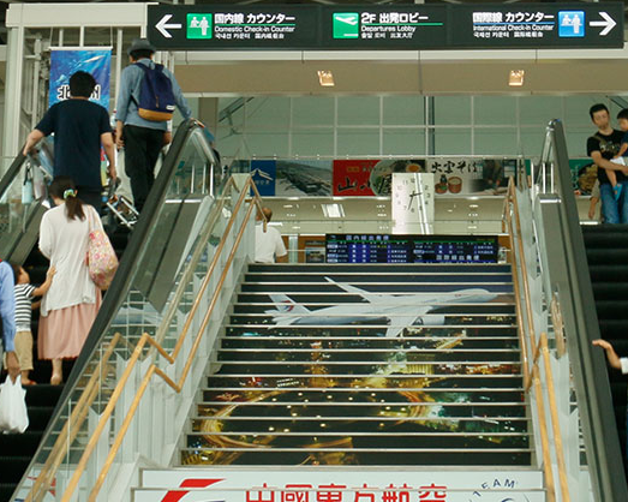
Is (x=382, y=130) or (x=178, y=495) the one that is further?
(x=382, y=130)

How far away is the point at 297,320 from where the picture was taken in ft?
42.4

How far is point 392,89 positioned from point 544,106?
473cm

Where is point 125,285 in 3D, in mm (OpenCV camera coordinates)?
(-1187, 213, 9780)

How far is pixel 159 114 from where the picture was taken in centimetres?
1232

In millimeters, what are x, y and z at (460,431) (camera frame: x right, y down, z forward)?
(1044, 1285, 10857)

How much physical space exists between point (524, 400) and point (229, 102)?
55.5 ft

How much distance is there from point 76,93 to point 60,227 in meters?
1.21

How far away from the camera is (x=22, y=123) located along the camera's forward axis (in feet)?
59.4

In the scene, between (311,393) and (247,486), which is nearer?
(247,486)

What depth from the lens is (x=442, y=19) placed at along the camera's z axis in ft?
42.7

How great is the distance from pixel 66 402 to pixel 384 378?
392 centimetres

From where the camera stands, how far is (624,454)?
28.4 ft

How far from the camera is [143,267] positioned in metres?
10.4

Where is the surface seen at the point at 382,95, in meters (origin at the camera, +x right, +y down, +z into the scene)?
(1.16, -2.63, 25.66)

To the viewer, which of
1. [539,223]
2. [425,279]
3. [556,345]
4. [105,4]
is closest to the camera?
[556,345]

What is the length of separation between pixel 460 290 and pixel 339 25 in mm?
2625

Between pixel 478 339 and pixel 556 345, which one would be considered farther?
pixel 478 339

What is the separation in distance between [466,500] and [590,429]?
1905 mm

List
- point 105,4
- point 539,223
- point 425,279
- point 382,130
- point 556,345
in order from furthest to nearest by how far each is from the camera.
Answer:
point 382,130 > point 105,4 > point 425,279 > point 539,223 > point 556,345

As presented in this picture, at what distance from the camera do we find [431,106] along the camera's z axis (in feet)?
90.1

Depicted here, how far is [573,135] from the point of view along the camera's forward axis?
2742 cm

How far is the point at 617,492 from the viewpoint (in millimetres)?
6500
